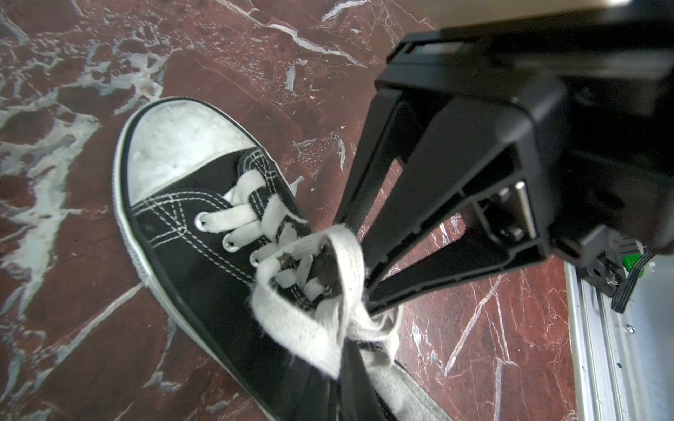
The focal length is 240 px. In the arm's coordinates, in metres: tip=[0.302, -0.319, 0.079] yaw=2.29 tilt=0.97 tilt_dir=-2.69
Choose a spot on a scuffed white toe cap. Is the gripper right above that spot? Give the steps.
Scuffed white toe cap: pixel (183, 135)
Where the gripper would land: (300, 338)
Error right in the picture ≈ -0.080 m
Error up in the picture ≈ 0.095 m
Picture right, in the arm's axes = (cos(yaw), sin(yaw)) = (cos(2.29), sin(2.29)) = (-0.659, 0.752)
Picture up, in the arm's axes = (-sin(yaw), cos(yaw)) = (-0.752, -0.659)
Move = error right × picture right + error up × picture up = -0.080 × (-0.659, 0.752) + 0.095 × (-0.752, -0.659) = (-0.019, -0.123) m
New position = tip + move = (0.302, -0.319) + (-0.019, -0.123) = (0.283, -0.442) m
Distance to move = √((-0.019)² + (-0.123)²) = 0.124 m
Lined up (within 0.02 m)? 0.124 ≥ 0.02, so no
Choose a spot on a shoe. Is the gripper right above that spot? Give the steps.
Shoe: pixel (223, 246)
Where the gripper would land: (300, 338)
Error right in the picture ≈ -0.052 m
Error up in the picture ≈ 0.043 m
Picture right, in the arm's axes = (cos(yaw), sin(yaw)) = (cos(2.29), sin(2.29)) = (-0.659, 0.752)
Picture up, in the arm's axes = (-sin(yaw), cos(yaw)) = (-0.752, -0.659)
Move = error right × picture right + error up × picture up = -0.052 × (-0.659, 0.752) + 0.043 × (-0.752, -0.659) = (0.002, -0.067) m
New position = tip + move = (0.302, -0.319) + (0.002, -0.067) = (0.304, -0.386) m
Distance to move = √(0.002² + (-0.067)²) = 0.067 m
Lined up (within 0.02 m)? 0.067 ≥ 0.02, so no
